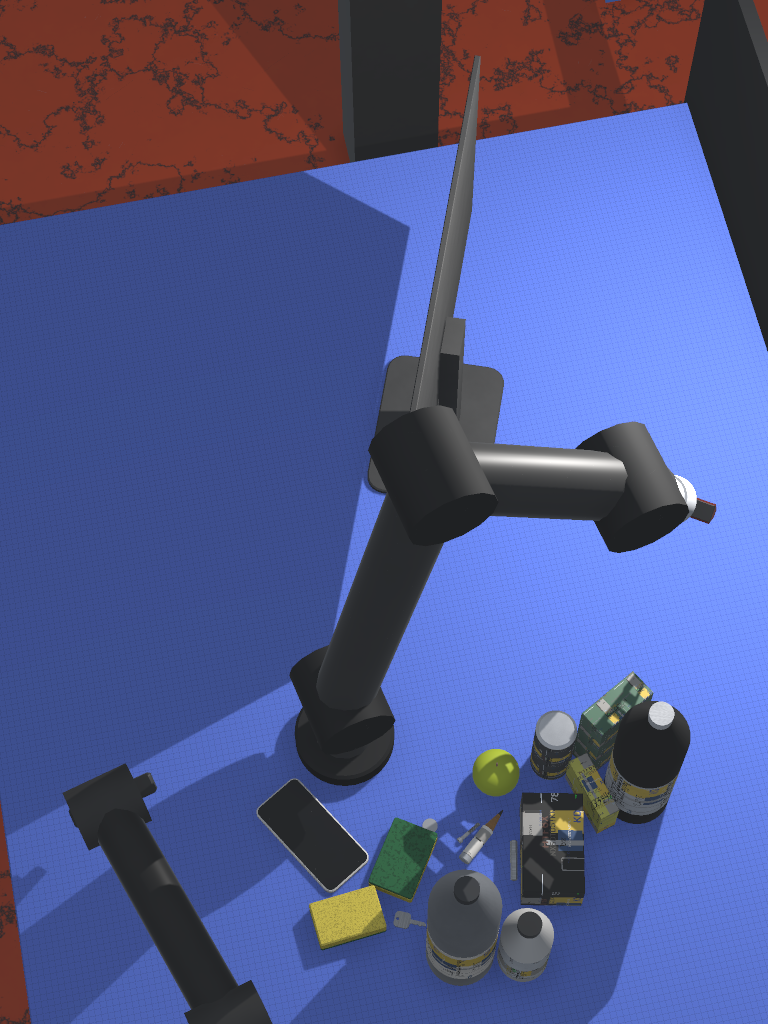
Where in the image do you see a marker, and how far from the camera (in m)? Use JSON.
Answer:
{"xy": [479, 840], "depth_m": 2.788}

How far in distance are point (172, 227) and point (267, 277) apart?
0.552 feet

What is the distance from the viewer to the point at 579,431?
305.5 centimetres

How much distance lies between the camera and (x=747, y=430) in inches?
120.23

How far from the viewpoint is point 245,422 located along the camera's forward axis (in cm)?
306.4

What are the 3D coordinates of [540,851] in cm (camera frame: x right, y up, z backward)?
(19.9, -43.2, -273.0)

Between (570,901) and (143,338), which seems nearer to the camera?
(570,901)

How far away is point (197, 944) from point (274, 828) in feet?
1.607

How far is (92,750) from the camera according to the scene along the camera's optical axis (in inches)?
112.61

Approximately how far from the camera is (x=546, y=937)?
8.577 feet

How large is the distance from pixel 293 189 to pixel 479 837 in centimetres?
104.3

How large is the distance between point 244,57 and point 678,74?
0.873 m

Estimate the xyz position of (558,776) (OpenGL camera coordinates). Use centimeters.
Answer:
(23.0, -34.9, -282.6)

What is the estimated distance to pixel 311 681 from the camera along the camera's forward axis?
2.683 meters

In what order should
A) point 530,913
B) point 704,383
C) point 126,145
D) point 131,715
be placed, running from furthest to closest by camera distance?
point 126,145, point 704,383, point 131,715, point 530,913

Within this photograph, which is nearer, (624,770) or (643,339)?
(624,770)

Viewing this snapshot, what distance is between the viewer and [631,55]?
4.318m

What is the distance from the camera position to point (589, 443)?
236.1 cm
